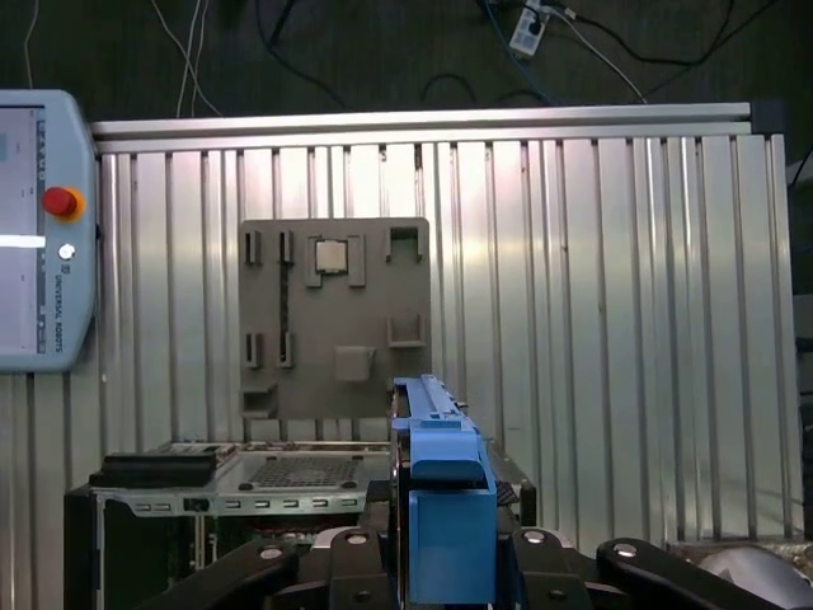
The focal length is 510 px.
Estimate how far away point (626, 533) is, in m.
0.56
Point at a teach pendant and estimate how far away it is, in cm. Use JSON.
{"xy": [40, 228], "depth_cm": 52.5}
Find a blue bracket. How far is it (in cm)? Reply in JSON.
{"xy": [440, 508], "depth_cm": 12.0}
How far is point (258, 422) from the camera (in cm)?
55.5
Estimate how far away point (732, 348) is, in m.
0.56
